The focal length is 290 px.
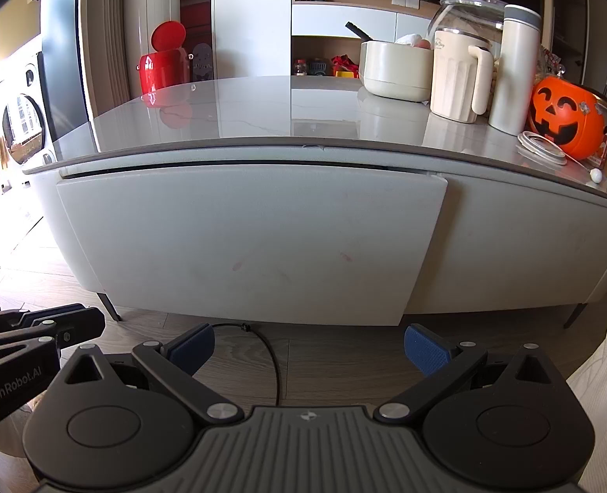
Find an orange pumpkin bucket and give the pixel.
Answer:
(565, 115)

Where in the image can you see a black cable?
(273,355)

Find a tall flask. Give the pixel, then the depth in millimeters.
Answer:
(514, 69), 279 millimeters

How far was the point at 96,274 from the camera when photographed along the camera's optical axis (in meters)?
0.343

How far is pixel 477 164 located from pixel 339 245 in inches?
6.34

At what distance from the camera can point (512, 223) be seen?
0.273 m

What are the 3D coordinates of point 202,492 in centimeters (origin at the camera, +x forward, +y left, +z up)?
(3.2, 1.6, -3.8)

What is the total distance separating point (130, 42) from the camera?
1.067m

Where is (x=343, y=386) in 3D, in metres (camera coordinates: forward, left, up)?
(0.439, -0.066, -0.230)

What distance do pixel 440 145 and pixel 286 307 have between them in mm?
253

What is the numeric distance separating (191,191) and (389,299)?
0.814ft

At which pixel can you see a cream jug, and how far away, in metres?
[459,76], 0.296 metres

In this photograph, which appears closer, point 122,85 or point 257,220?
point 257,220

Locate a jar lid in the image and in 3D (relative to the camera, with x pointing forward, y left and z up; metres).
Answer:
(541,147), at (0.278, -0.319, 0.138)

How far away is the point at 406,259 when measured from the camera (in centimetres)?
29.3

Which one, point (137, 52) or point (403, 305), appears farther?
point (137, 52)

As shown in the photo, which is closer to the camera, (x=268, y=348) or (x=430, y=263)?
(x=430, y=263)

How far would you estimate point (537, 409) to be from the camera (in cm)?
4.2

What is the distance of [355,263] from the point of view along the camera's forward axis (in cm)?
30.0

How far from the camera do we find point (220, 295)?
1.129ft

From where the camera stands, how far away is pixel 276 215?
0.267 metres

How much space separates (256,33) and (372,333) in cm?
150.1
